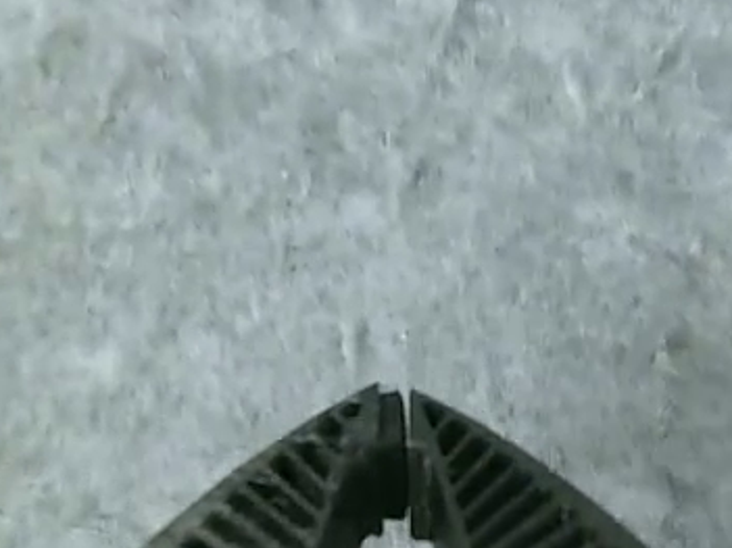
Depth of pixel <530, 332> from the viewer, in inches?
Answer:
7 inches or so.
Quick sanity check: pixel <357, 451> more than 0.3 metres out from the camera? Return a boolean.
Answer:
False
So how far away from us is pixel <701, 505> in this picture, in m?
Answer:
Pixel <701, 505> sits about 0.18 metres away.
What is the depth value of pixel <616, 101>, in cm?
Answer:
I'd estimate 20 centimetres.
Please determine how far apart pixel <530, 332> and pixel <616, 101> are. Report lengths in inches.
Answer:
Best guess: 2 inches.
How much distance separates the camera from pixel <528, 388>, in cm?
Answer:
It's roughly 19 centimetres from the lens.
